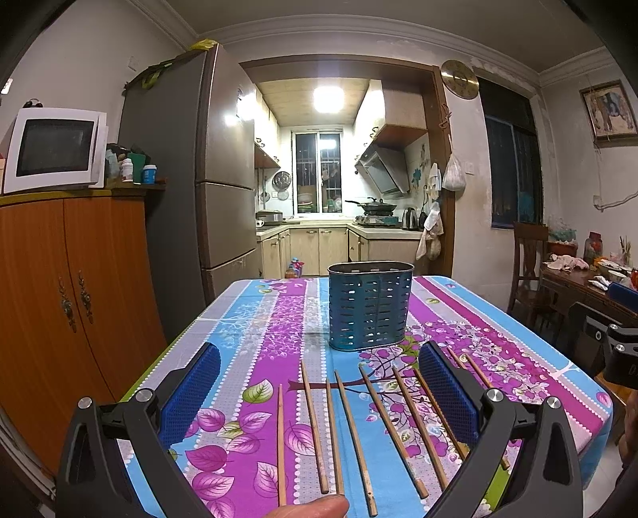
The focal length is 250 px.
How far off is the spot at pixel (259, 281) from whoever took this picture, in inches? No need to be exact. Maybe 32 inches.
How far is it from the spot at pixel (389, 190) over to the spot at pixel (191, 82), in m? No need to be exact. They're about 2.34 metres apart.
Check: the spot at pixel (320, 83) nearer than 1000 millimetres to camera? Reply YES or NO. NO
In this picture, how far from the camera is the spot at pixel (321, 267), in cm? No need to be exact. Looks like 343 centimetres.
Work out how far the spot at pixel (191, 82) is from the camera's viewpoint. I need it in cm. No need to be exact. Around 74 centimetres.
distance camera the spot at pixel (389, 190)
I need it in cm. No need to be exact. It's about 262 centimetres away.
